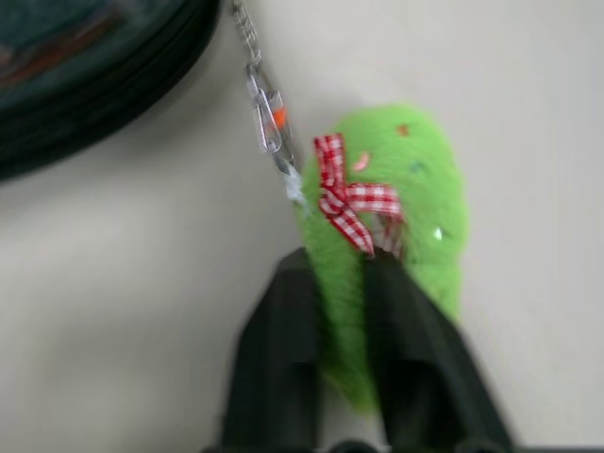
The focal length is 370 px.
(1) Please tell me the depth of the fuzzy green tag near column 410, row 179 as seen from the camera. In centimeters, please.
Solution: About 9.8 centimeters.
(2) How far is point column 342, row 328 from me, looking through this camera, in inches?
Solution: The camera is 3.2 inches from point column 342, row 328.
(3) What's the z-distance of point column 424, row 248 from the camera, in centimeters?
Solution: I'd estimate 9.7 centimeters.
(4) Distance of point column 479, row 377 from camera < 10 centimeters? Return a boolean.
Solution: True
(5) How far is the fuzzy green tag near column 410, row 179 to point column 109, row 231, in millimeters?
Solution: Somewhere around 81 millimeters.
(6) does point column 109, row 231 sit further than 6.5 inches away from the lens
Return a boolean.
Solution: False
